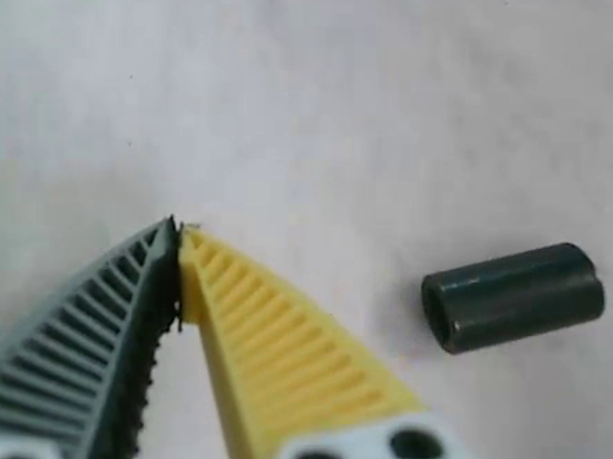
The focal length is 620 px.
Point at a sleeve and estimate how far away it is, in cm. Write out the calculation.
Position in the image: (514, 296)
Edge pixels: (427, 318), (596, 276)
Apparent span = sqrt((596 - 427)**2 + (318 - 276)**2) = 174 px
Actual span ~ 3.7 cm
Depth = focal length * actual span / apparent span = 620 * 3.7 / 174 = 13.2 cm
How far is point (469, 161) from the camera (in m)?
0.152
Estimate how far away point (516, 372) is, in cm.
14.1
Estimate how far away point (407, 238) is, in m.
0.149
